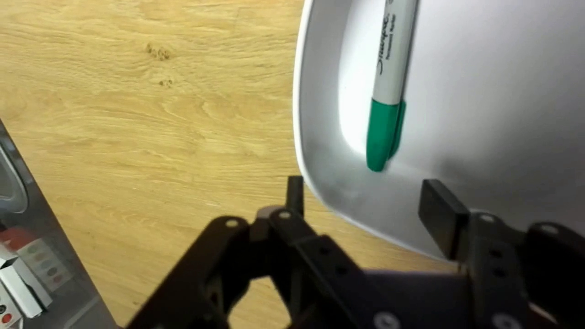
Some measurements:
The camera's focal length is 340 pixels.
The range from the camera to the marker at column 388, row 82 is 21 cm.
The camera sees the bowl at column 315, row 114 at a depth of 20 cm.
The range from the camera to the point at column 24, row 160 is 49 cm.
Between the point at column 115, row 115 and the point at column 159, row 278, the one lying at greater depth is the point at column 159, row 278.
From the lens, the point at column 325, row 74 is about 20 cm away.
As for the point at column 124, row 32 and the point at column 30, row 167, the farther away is the point at column 30, row 167.
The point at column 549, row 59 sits 18 cm from the camera.
